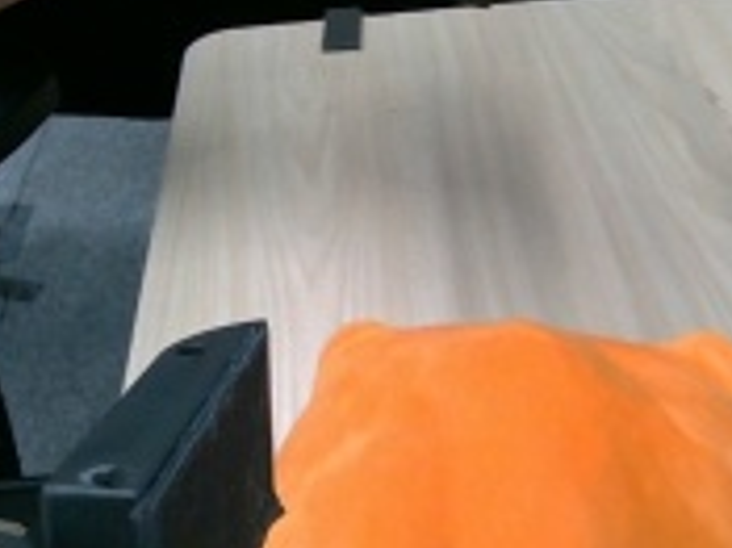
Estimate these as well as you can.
Looking at this photo, what's the depth of pixel (491, 382)?
Options: 18 centimeters | 159 centimeters | 77 centimeters | 37 centimeters
Answer: 18 centimeters
Is pixel (232, 483) or is pixel (558, 533) the farther one from the camera?
Options: pixel (232, 483) | pixel (558, 533)
Answer: pixel (558, 533)
What is the depth separation between pixel (294, 453) and pixel (69, 190), the farther of the two?
Options: 139 centimeters | 99 centimeters
Answer: 139 centimeters
What is the depth value of pixel (386, 253)?
Options: 74 centimeters | 37 centimeters
Answer: 37 centimeters
What's the camera's distance to pixel (290, 537)?
Options: 18 centimeters | 9 centimeters
Answer: 18 centimeters
Distance between pixel (69, 190) and pixel (294, 453) please
Options: 105 centimeters | 75 centimeters | 53 centimeters | 149 centimeters
Answer: 149 centimeters
Give the 3D distance separating pixel (558, 533) and pixel (290, 537).
Options: 3 centimeters | 6 centimeters
Answer: 6 centimeters
